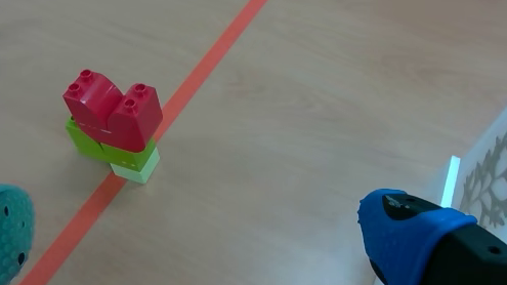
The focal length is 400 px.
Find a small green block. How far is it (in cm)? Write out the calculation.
Position in the image: (88, 147)
Edge pixels: (65, 125), (103, 160)
Size in pixels = √((103 - 65)² + (160 - 125)²) = 52 px
Actual size ≈ 4.5 cm
Distance = focal length × actual size / size in pixels = 400 × 4.5 / 52 = 34.6 cm
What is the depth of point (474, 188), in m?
0.287
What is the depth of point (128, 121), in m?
0.292
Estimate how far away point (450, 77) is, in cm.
44.1
